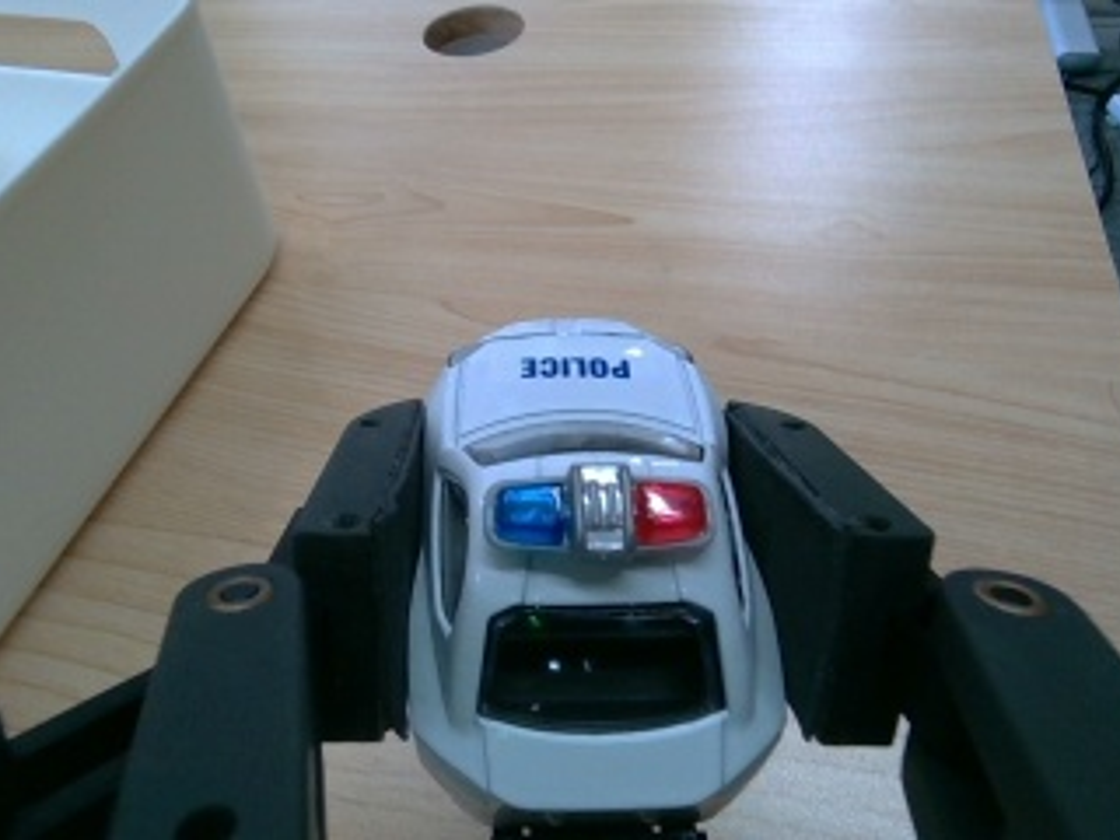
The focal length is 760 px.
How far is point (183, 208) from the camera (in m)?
0.218
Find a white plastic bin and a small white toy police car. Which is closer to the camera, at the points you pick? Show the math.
White plastic bin: at (22, 232), depth: about 16.5 cm
Small white toy police car: at (596, 684), depth: about 7.2 cm
Comparison: 7.2 < 16.5
Closer: small white toy police car
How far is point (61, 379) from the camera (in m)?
0.189
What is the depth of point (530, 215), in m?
0.281
